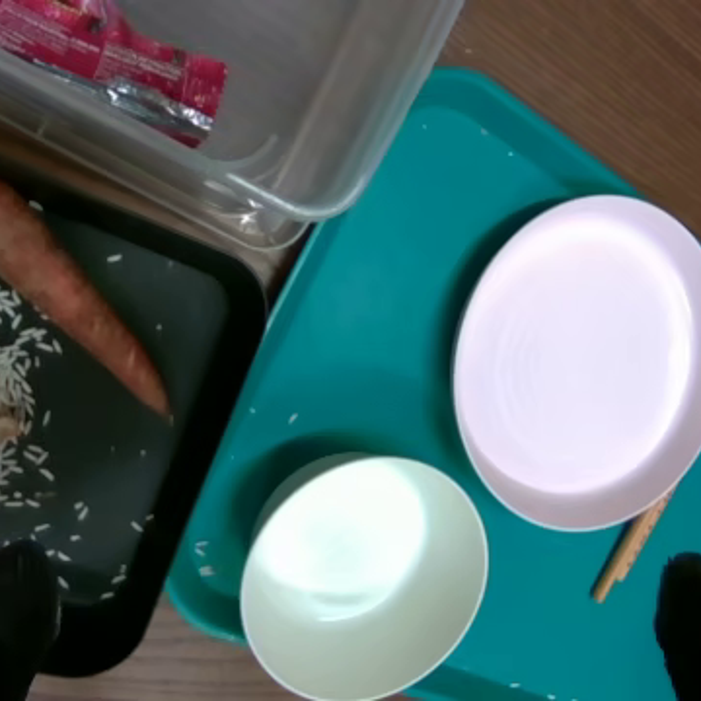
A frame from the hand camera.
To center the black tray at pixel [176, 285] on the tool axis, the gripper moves 8.2 centimetres left and 2.6 centimetres down.
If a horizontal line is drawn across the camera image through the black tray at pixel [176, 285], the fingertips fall below it.
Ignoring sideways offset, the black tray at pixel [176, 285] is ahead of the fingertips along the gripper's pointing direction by 19.8 centimetres.
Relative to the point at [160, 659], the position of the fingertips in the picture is higher.
